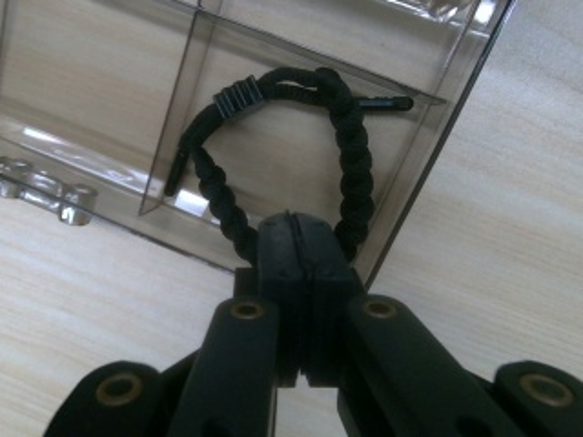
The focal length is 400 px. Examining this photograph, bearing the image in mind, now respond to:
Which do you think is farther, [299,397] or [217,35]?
[299,397]

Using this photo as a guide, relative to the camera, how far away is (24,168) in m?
0.12

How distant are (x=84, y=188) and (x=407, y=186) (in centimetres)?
10.9

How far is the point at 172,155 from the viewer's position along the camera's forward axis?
5.37 inches

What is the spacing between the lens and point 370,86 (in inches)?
5.03

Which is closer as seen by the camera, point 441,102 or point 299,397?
point 441,102

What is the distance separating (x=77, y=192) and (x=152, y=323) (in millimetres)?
60

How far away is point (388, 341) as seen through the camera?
0.210ft

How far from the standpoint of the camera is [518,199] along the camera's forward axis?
0.440 feet

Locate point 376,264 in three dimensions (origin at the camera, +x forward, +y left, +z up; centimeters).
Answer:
(14.0, -2.9, -1.6)

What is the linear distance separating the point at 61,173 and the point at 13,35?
0.05 metres

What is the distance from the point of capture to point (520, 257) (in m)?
0.14

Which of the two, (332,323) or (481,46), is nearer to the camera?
(332,323)

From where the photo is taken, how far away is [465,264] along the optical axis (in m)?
0.14

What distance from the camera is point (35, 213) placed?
146mm

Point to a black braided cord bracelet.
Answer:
(288, 150)

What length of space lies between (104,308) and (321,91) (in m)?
0.12

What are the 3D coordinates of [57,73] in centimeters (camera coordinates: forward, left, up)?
(13.2, 8.2, 5.1)
